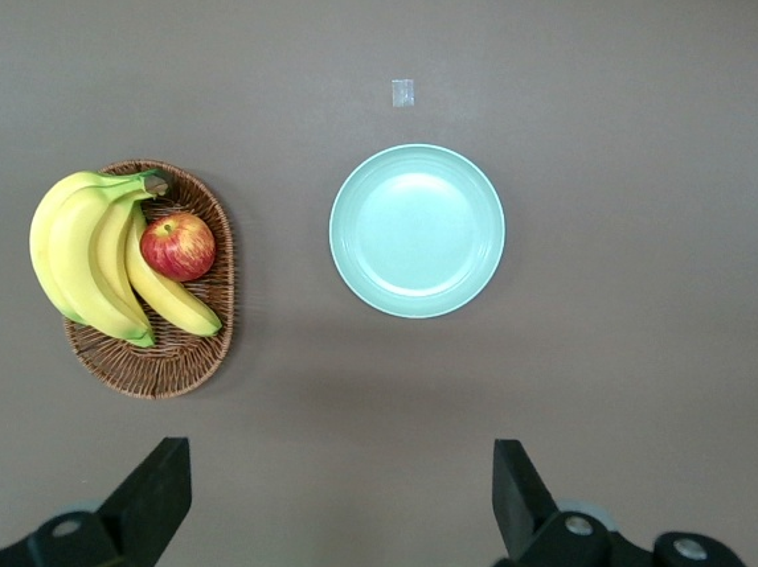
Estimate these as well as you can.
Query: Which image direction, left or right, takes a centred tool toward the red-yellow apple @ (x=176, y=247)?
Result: Left.
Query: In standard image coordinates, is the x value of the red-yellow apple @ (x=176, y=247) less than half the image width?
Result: Yes.
